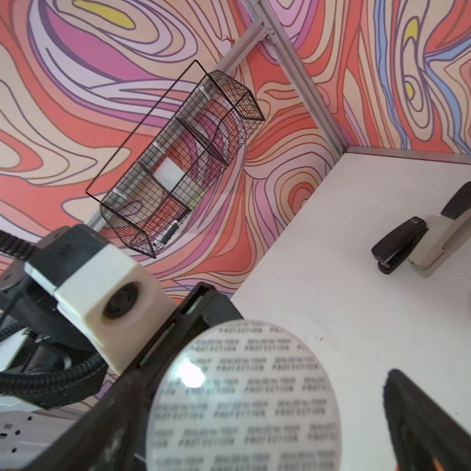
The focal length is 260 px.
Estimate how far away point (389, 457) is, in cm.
33.6
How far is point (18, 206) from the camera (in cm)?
53.5
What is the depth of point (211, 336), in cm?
8.6
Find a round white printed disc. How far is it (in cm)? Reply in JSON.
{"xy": [244, 413], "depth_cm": 7.3}
